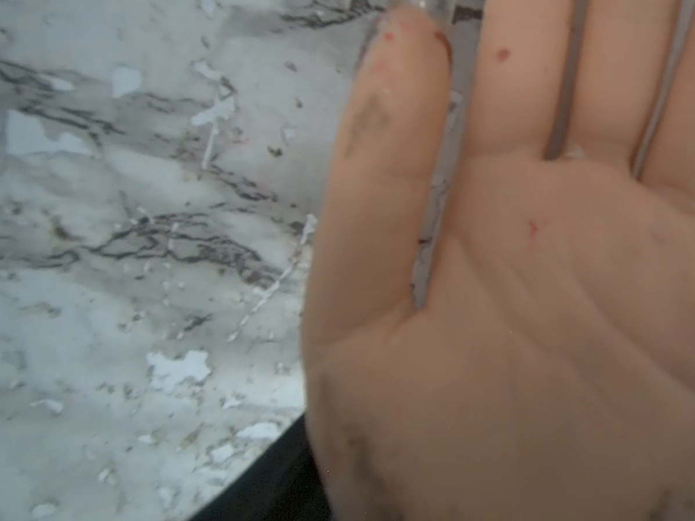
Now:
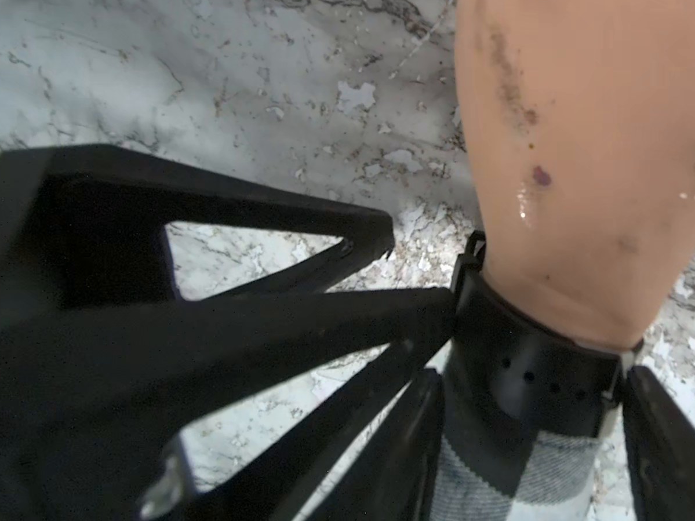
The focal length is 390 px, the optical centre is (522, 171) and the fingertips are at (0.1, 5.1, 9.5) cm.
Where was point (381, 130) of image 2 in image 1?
[227, 404]
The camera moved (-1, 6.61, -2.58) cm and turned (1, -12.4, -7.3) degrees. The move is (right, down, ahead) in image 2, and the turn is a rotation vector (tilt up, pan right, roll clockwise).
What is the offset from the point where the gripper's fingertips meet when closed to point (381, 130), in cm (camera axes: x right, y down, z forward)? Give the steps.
In image 1: (227, 404)
Lens distortion: small
Without the rotation = (227, 404) rotated by (-1, 12.4, 7.3) degrees = (318, 353)
Disparity in y = 353 - 130 = 223 px
Pixels from centre = 353 - 171 = 182 px
Depth = (focal length · move down - pixels from centre · move ahead) / disparity = (390 · 6.61 - 182 · (-2.58)) / 223 = (2577.9 - (-469.56)) / 223 = 3047.46 / 223 = 13.7 cm
Right of the camera = (x - centre x) · depth / focal length = (381 - 522) · 13.7 / 390 = -5.0 cm
Down from the camera = (y - centre y) · depth / focal length = (130 - 171) · 13.7 / 390 = -1.4 cm
Offset = (right, down, depth) - fingertips = (-5.0, -1.4, 13.7) - (0.1, 5.1, 9.5) = (-5.1, -6.5, 4.2) cm
Between the fingers? no
